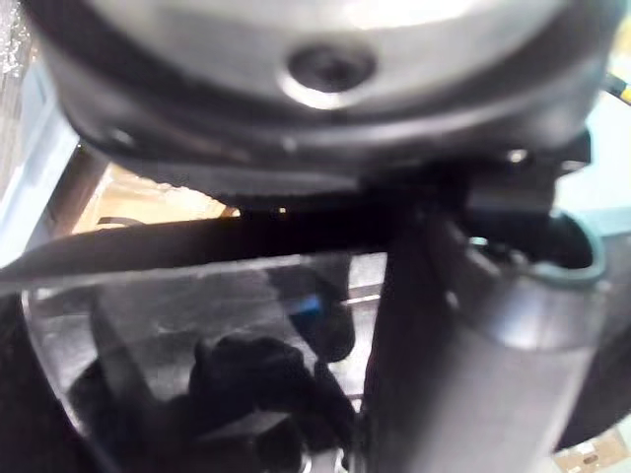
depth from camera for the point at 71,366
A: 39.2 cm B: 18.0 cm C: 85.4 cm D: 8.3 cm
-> D
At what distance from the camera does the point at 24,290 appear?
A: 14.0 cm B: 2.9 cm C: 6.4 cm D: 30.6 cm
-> C
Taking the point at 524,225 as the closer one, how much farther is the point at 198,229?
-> 2.8 cm
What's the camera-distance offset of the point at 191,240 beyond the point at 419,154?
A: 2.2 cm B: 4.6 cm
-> A
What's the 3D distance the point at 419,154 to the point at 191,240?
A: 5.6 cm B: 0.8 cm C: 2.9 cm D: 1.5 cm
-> A
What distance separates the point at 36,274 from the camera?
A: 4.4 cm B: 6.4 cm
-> B
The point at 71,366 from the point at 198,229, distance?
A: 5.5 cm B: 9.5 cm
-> A
